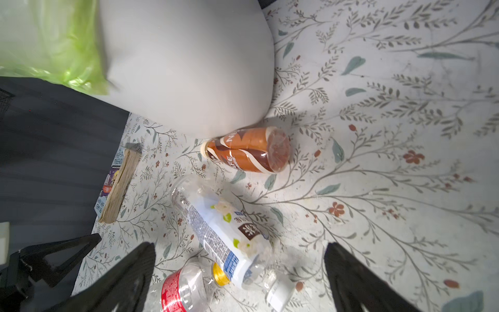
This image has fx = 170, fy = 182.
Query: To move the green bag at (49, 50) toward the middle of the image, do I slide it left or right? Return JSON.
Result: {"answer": "right"}
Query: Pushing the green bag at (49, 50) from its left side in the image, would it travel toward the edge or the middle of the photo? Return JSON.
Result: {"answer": "the middle"}
